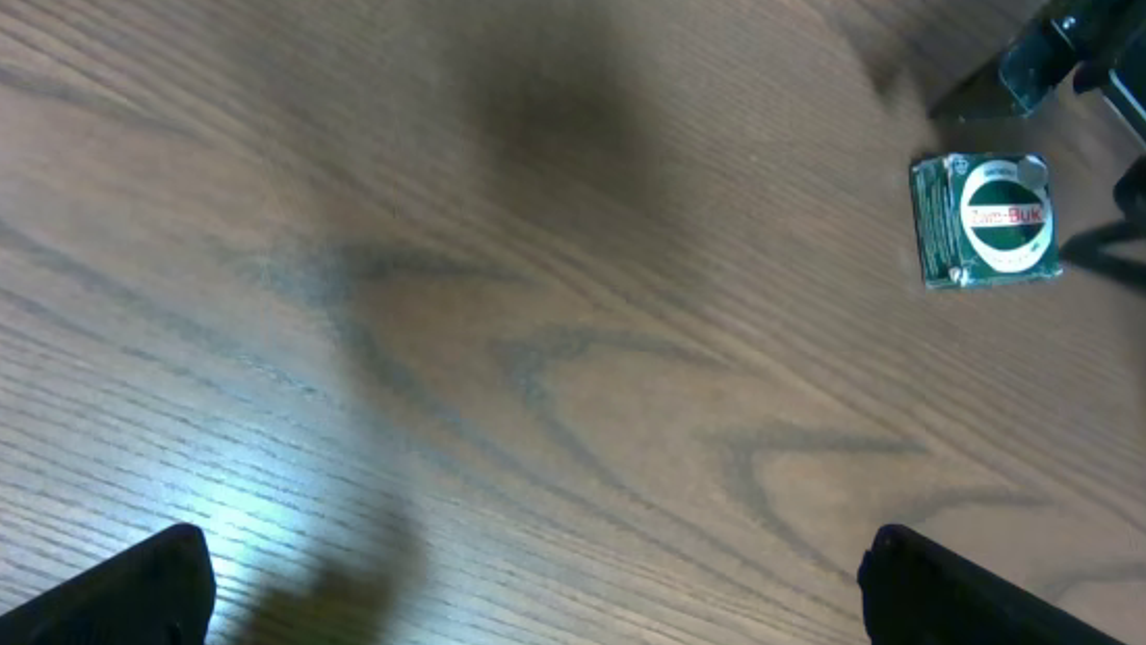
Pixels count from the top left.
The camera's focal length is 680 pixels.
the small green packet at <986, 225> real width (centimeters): 6.8
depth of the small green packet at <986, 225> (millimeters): 327
